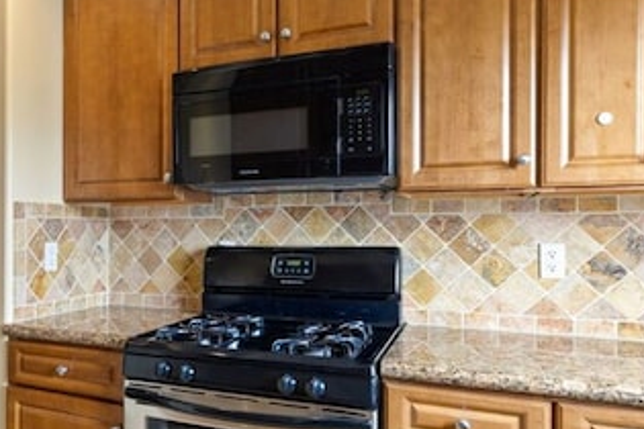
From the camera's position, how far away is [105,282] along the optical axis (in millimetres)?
2596

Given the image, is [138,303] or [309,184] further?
[138,303]

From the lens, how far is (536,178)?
188cm

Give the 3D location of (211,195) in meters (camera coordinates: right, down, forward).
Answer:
(-0.46, -0.08, 2.42)

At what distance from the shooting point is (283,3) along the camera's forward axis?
6.81 feet

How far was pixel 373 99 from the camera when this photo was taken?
194cm

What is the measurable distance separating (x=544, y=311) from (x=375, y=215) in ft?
2.07

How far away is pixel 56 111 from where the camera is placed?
229 centimetres

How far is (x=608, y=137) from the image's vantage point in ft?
6.00

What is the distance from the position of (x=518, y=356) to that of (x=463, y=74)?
0.83m

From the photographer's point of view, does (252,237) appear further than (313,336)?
Yes

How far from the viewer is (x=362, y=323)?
218 centimetres

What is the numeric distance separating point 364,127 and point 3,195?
4.31 ft

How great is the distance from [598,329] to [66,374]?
5.73 ft

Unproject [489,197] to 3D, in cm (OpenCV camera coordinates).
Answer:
(53, -6, 215)

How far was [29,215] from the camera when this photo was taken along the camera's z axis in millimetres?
2141

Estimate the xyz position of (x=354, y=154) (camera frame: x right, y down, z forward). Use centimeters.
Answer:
(9, -19, 194)

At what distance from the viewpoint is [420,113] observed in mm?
1957

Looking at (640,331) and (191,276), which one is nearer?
(640,331)

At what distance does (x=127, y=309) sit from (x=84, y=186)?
580 millimetres

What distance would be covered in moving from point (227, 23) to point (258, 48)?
0.16 metres
